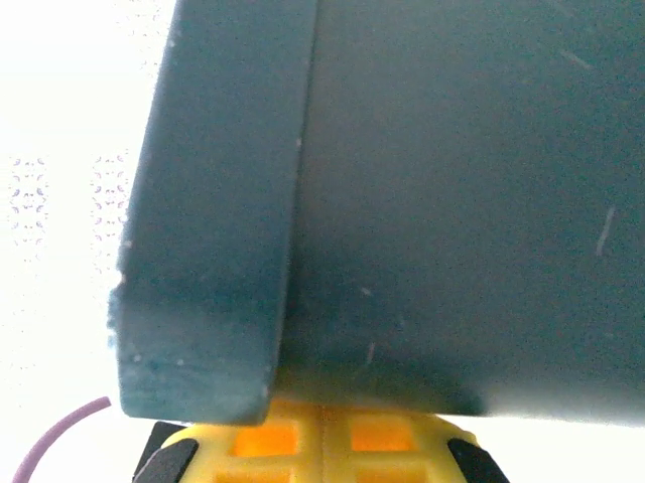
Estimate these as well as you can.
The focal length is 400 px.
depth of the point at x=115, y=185 about 730 millimetres
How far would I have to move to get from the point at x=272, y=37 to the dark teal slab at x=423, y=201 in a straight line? about 36 millimetres
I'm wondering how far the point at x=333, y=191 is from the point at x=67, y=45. about 656 millimetres
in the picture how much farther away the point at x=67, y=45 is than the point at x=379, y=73 about 476 millimetres
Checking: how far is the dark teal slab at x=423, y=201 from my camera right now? about 61 millimetres
